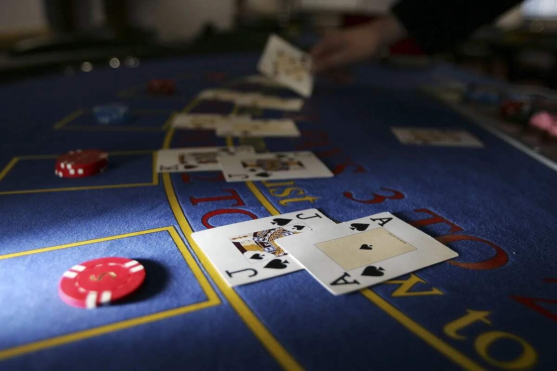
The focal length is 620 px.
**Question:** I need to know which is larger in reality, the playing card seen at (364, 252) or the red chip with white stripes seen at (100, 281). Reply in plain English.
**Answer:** The playing card wins.

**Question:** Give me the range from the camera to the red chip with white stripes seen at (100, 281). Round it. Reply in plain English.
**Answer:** The depth is 27 cm.

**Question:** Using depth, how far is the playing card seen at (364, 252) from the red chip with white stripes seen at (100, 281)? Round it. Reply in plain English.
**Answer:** Around 13 cm.

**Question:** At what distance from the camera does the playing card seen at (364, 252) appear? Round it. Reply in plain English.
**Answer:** Depth: 31 cm.

